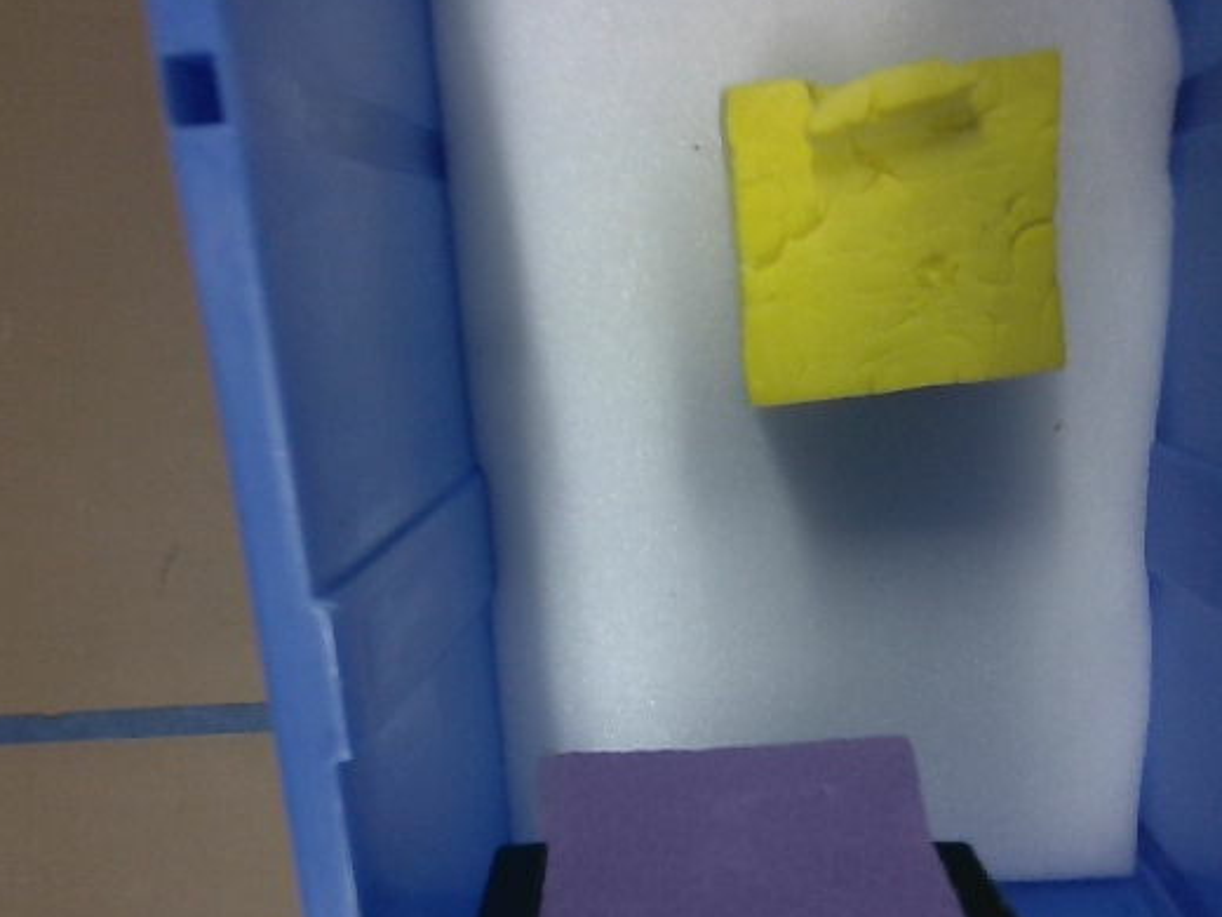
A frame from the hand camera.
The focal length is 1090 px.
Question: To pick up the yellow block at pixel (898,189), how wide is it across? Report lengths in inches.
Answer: about 2.3 in

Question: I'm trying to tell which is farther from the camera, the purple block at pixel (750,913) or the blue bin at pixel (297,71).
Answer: the blue bin

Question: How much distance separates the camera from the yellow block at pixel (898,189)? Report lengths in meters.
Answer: about 0.203 m

